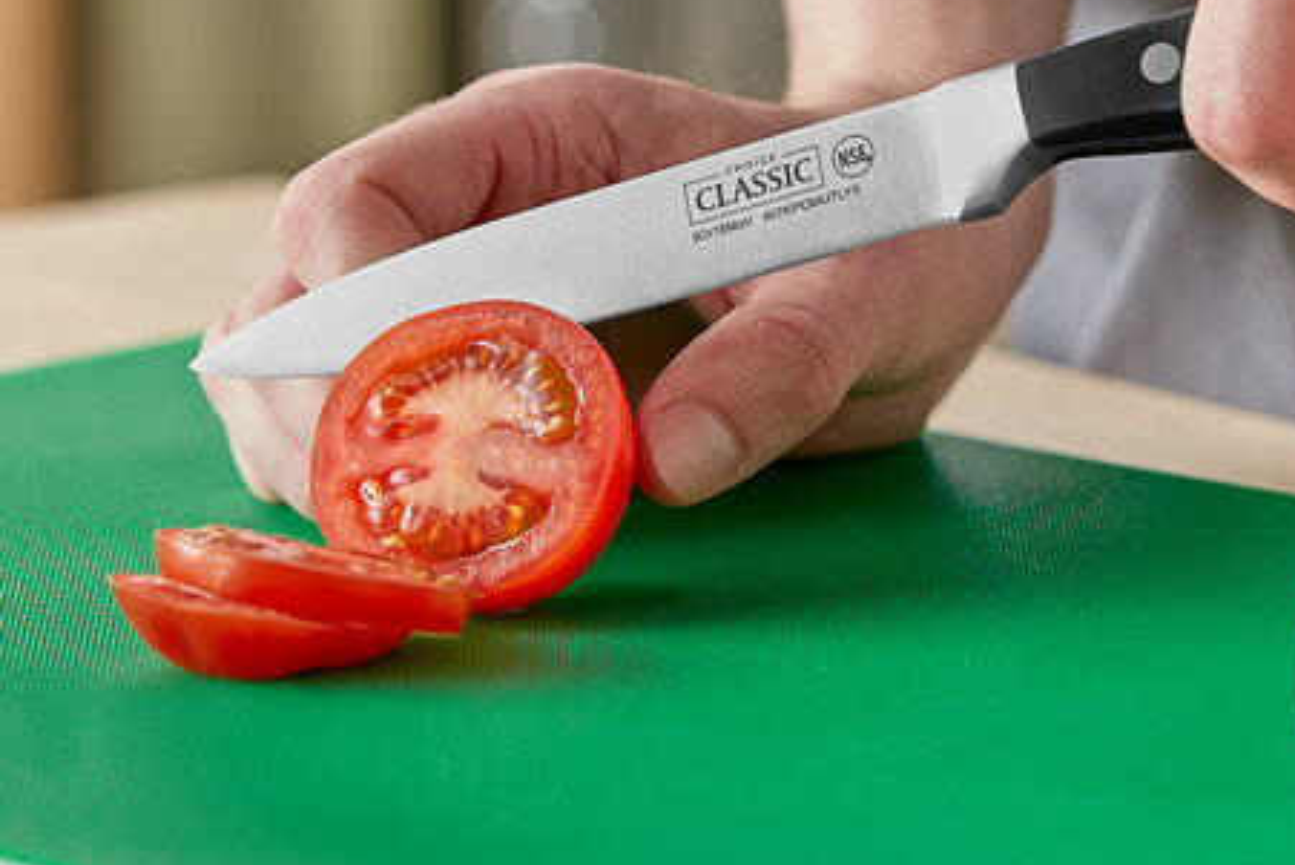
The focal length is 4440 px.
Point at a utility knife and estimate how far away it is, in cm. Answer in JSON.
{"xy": [753, 199], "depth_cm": 80.2}
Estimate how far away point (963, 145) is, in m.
0.794
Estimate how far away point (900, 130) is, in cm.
79.6
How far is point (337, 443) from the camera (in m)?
0.791
